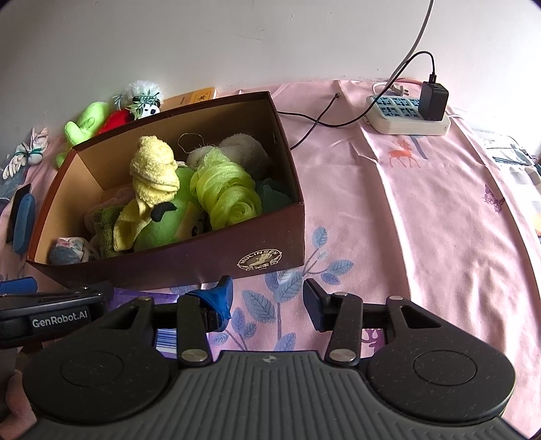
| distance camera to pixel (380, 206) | 31.0 cm. |
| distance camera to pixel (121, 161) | 34.9 cm. |
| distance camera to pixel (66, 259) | 22.0 cm. |
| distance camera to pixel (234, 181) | 23.9 cm. |
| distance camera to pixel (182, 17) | 37.6 cm. |
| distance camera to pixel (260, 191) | 24.2 cm. |
